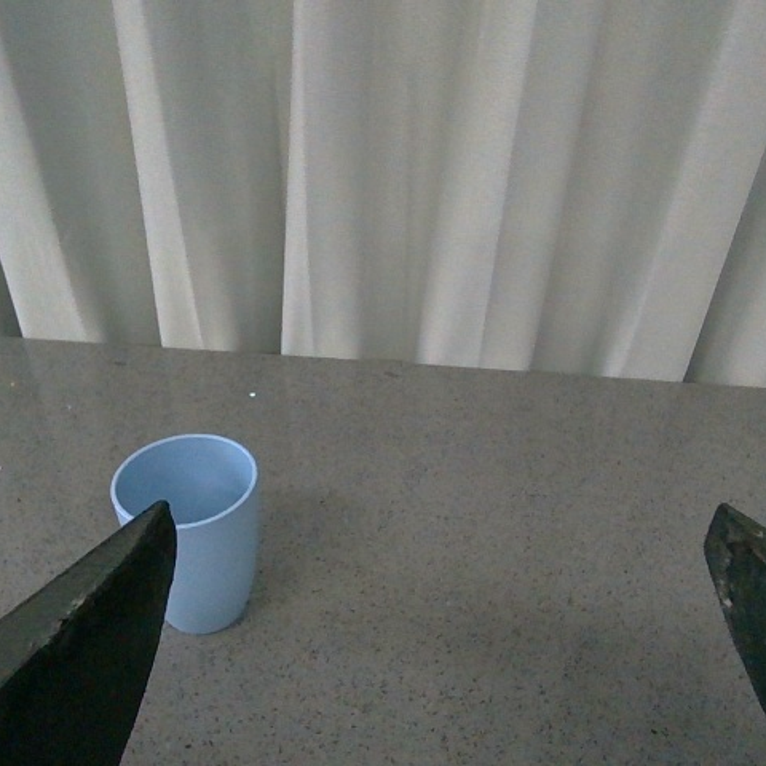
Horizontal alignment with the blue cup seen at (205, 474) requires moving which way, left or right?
left
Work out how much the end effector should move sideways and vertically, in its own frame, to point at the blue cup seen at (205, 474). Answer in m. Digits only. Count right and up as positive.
(-0.115, -0.174)
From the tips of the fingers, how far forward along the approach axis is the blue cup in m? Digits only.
0.241
